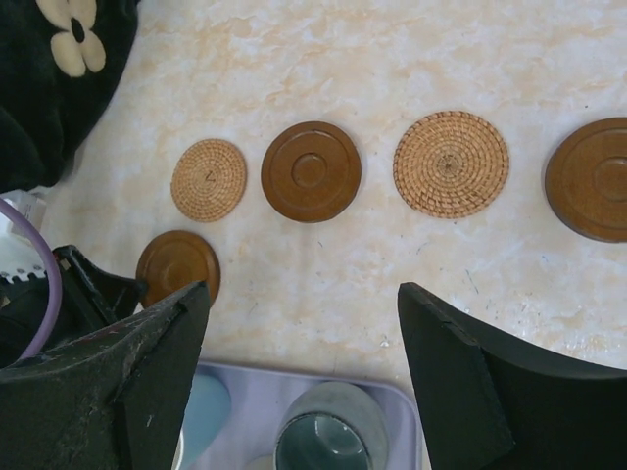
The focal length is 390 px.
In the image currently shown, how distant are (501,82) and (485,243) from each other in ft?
0.519

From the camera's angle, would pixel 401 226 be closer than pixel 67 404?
No

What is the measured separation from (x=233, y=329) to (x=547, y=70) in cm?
40.8

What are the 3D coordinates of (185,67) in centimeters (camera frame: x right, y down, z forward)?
(-16.0, -21.5, 47.9)

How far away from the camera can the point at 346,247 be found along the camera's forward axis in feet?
1.299

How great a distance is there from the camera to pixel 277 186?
415mm

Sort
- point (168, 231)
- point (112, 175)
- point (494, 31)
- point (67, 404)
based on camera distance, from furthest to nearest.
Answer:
point (112, 175) → point (168, 231) → point (494, 31) → point (67, 404)

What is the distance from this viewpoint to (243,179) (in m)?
0.433

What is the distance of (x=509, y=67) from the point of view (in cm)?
37.0

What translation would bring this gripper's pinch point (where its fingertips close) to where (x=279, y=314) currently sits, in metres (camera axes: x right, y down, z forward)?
(-0.032, 0.061, 0.259)

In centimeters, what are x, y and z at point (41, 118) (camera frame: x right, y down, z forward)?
(-31.5, -13.8, 44.0)

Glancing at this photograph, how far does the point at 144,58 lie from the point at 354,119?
0.987 ft

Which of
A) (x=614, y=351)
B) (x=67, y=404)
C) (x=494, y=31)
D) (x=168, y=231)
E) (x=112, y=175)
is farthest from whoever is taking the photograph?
(x=112, y=175)

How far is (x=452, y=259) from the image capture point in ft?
1.200

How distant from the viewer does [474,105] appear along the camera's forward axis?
375 millimetres

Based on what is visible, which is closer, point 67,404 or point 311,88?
point 67,404

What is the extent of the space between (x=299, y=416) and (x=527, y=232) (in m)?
0.258

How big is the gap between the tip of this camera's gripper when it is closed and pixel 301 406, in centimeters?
20.3

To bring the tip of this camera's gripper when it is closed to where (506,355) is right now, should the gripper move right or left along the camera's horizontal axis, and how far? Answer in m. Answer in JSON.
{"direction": "right", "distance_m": 0.043}

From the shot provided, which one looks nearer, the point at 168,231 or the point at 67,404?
the point at 67,404

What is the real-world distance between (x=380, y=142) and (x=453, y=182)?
8.5 centimetres

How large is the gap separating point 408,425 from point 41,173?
1.651 feet

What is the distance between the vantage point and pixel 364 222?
0.393m

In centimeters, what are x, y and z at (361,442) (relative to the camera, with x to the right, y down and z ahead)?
(3.7, 15.3, 28.7)

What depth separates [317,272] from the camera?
401 millimetres

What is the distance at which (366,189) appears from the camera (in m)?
0.396

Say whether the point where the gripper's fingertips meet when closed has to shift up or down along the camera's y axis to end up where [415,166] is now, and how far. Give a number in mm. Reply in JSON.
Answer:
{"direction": "up", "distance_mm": 91}
